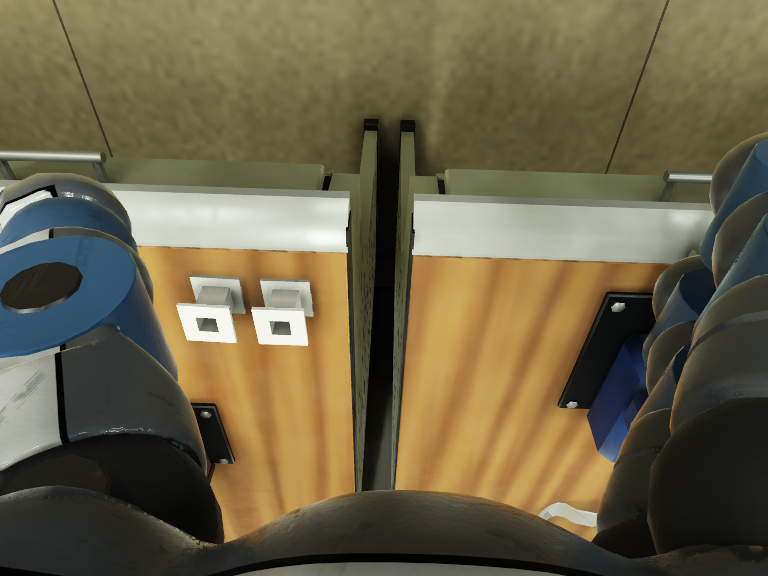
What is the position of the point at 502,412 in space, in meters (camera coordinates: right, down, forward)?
(0.125, 0.131, 0.536)

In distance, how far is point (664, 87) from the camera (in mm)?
1090

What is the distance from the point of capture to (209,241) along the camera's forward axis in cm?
39.3

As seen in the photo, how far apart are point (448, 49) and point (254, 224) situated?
0.831 meters

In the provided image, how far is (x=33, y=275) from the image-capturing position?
0.254 feet

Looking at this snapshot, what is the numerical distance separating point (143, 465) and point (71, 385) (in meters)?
0.014

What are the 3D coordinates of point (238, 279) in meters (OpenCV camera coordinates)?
(-0.118, -0.007, 0.414)

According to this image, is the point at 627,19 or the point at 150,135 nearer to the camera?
the point at 627,19

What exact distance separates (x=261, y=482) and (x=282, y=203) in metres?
0.424

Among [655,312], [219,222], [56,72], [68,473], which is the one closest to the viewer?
[68,473]

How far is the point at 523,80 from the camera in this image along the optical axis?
3.571ft

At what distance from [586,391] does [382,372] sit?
68.5 centimetres

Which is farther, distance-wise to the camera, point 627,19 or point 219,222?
point 627,19

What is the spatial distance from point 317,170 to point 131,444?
1.554 ft

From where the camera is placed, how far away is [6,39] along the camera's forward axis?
1.060m

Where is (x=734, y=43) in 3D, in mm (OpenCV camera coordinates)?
(707, -493, 1027)

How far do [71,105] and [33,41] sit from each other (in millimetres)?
138

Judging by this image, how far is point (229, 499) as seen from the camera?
695mm

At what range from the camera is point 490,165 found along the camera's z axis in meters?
1.227

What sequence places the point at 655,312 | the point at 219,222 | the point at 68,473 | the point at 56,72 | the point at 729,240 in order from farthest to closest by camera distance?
1. the point at 56,72
2. the point at 219,222
3. the point at 655,312
4. the point at 729,240
5. the point at 68,473

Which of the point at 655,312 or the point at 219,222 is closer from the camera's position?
the point at 655,312

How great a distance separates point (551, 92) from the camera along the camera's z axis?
110.4cm

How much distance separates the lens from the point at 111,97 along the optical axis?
1139 mm
